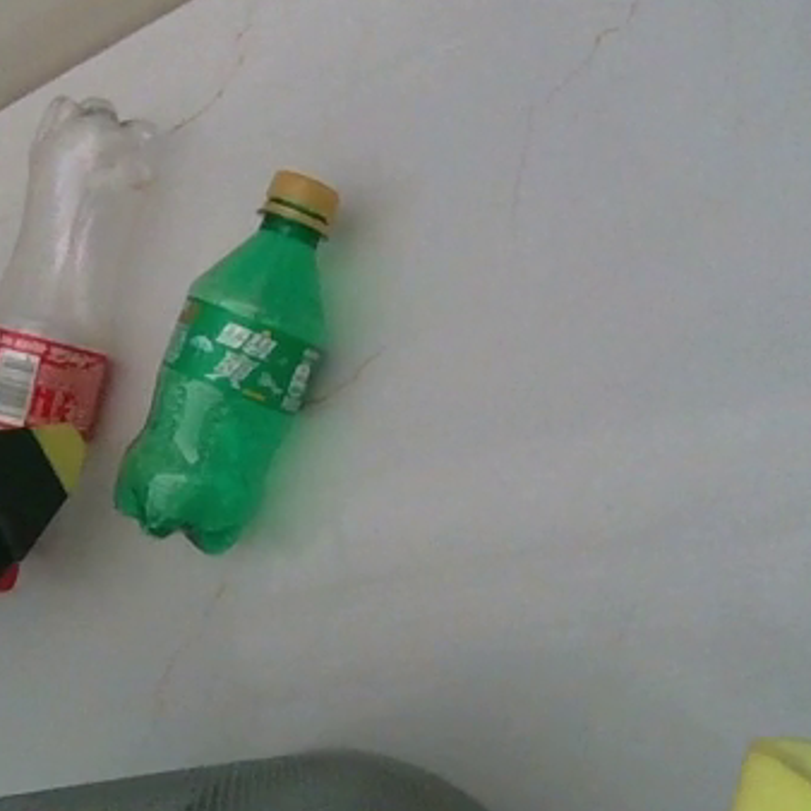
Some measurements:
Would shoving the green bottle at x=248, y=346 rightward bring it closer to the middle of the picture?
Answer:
yes
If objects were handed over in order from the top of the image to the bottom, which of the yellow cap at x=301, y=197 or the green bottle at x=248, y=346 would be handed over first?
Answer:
the yellow cap
